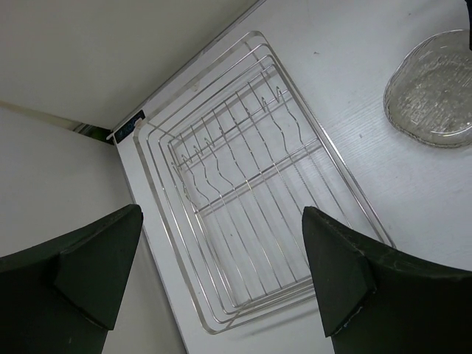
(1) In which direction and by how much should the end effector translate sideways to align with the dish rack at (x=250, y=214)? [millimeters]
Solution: My estimate is 42 millimeters right.
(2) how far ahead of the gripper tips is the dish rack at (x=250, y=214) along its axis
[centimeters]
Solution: The dish rack at (x=250, y=214): 22 centimeters.
